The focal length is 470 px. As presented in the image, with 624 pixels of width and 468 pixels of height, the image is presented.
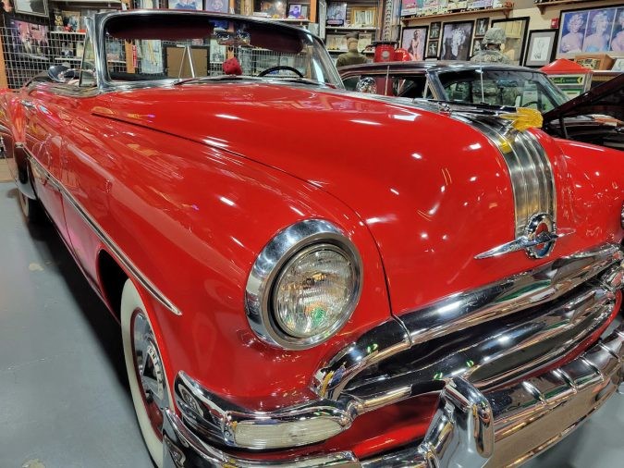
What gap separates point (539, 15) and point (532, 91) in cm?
218

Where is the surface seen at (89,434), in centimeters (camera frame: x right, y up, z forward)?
(-71, -64, 149)

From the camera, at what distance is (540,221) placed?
3.83 feet

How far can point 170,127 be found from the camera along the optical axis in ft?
4.79

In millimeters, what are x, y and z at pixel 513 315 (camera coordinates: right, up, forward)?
(489, -199, 1131)

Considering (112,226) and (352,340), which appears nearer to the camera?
(352,340)

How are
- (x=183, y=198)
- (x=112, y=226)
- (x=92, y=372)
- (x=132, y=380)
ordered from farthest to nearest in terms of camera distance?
(x=92, y=372), (x=132, y=380), (x=112, y=226), (x=183, y=198)

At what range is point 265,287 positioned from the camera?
0.79 metres

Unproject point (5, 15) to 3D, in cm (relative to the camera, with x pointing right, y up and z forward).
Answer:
(-339, 241, 514)

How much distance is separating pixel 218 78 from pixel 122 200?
3.28 ft

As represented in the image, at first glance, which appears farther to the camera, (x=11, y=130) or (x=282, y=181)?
(x=11, y=130)

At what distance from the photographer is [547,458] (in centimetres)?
148

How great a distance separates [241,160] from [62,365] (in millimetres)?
1230

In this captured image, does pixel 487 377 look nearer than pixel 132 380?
Yes

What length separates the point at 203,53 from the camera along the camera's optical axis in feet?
7.69

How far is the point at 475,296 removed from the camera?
1017mm

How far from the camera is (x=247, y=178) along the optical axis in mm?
1038

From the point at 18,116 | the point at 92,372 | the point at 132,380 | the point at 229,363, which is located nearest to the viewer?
the point at 229,363

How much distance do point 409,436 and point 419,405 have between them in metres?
0.07

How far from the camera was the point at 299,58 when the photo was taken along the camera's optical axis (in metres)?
2.48

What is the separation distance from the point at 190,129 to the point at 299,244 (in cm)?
78

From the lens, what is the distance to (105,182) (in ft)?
4.36

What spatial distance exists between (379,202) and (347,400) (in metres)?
0.43
